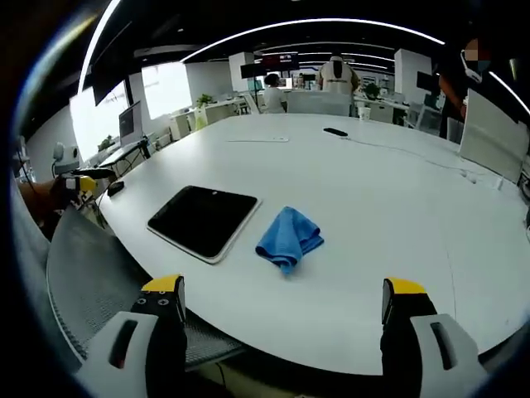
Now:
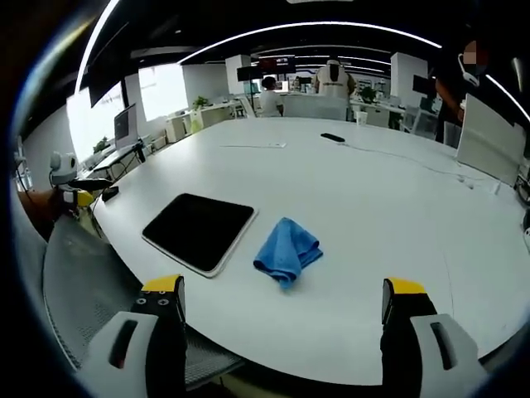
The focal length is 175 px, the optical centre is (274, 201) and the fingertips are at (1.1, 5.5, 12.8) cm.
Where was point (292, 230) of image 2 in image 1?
[294, 218]
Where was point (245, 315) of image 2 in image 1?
[246, 300]
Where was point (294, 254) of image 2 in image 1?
[295, 241]
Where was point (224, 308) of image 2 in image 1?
[225, 293]
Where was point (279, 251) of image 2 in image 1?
[281, 238]
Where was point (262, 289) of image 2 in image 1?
[263, 275]
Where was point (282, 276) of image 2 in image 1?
[283, 261]
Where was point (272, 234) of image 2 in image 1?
[274, 222]
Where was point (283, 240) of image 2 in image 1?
[285, 227]
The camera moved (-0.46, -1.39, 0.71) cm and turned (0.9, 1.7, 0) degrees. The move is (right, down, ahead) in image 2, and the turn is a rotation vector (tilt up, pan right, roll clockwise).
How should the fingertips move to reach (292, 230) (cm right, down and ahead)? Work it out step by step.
In image 1: (294, 218)
Lens distortion: small
With the camera's turn undone = (294, 218) rotated by (-0.9, -1.7, 0) degrees = (289, 221)
Shift in y = 221 − 230 = -9 px, too small to triangulate
Depth by eye ≈ 26.6 cm
Right of the camera = (x − centre x) × depth / focal length = (292 − 274) × 26.6 / 175 = 2.7 cm
Down from the camera = (y − centre y) × depth / focal length = (230 − 201) × 26.6 / 175 = 4.4 cm
From the fingertips = (right, down, depth) − fingertips = (2.7, 4.4, 26.6) − (1.1, 5.5, 12.8) = (1.6, -1.1, 13.8) cm
Between the fingers? no
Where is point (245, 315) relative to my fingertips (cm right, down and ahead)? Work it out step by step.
In image 1: (246, 300)
Lens distortion: too large to triangulate
Depth by eye ≈ 17.9 cm
Right of the camera ≈ -3.5 cm
Down from the camera ≈ 13.9 cm
From the fingertips = (right, down, depth) − fingertips = (-3.5, 13.9, 17.9) − (1.1, 5.5, 12.8) = (-4.6, 8.4, 5.1) cm
Between the fingers? no
